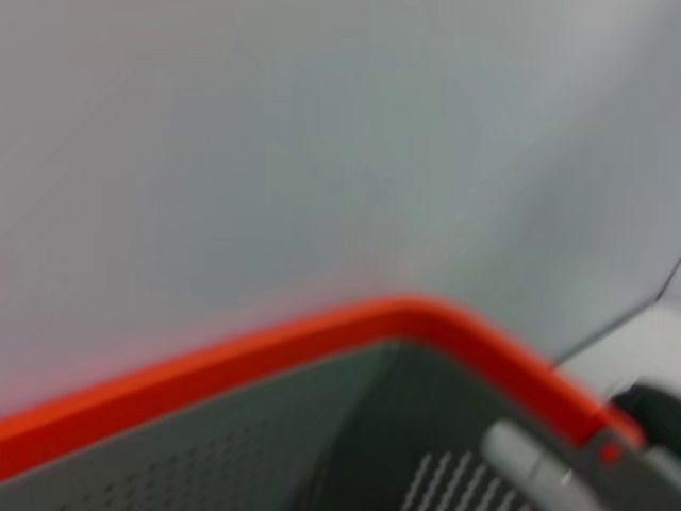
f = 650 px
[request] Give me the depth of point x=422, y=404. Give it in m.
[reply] 0.367 metres from the camera.
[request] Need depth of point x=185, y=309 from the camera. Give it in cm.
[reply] About 28.7 centimetres from the camera.
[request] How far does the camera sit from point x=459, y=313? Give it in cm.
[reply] 35.6 centimetres or so.
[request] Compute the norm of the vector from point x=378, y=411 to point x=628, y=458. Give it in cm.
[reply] About 13.2 centimetres apart.
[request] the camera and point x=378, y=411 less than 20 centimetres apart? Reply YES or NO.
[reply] NO
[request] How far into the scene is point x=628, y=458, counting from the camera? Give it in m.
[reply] Around 0.298 metres.
